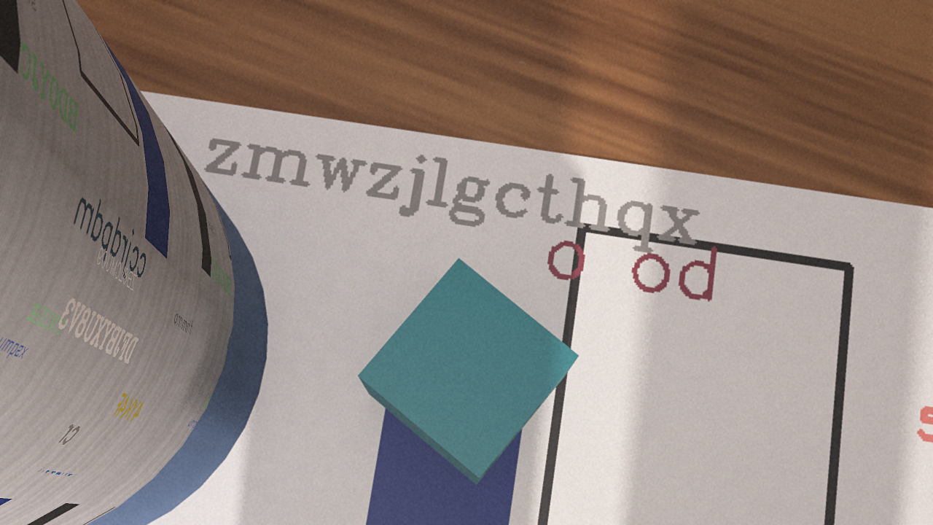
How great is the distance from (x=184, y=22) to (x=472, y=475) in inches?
4.95

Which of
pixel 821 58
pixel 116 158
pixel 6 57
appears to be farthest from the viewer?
pixel 821 58

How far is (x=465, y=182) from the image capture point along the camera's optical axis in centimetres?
26.0

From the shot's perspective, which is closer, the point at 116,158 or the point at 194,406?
the point at 116,158

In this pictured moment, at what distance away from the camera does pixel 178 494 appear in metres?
0.234

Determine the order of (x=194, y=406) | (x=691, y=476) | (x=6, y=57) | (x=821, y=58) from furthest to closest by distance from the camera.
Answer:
(x=821, y=58), (x=691, y=476), (x=194, y=406), (x=6, y=57)

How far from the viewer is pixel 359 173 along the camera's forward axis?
260 mm

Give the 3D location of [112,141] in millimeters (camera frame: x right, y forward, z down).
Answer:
(-42, 137, -14)

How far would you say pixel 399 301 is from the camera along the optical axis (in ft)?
0.832

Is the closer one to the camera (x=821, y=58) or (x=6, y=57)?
(x=6, y=57)

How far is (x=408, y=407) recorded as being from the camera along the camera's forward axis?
0.218 metres

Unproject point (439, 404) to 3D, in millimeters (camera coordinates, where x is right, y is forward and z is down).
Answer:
(-5, 219, 27)

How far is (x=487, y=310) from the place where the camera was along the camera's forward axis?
223mm

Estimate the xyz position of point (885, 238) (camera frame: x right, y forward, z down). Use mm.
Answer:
(93, 258, -5)

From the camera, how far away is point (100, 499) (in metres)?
0.190

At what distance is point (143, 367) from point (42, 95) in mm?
60

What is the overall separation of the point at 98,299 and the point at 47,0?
1.43 inches

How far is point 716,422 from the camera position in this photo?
0.248m

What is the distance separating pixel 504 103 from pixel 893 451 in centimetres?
11.4

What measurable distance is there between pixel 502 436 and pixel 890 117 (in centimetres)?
12.1

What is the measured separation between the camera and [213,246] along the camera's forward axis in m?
0.197

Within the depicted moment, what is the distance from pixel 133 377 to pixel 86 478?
2.2 centimetres
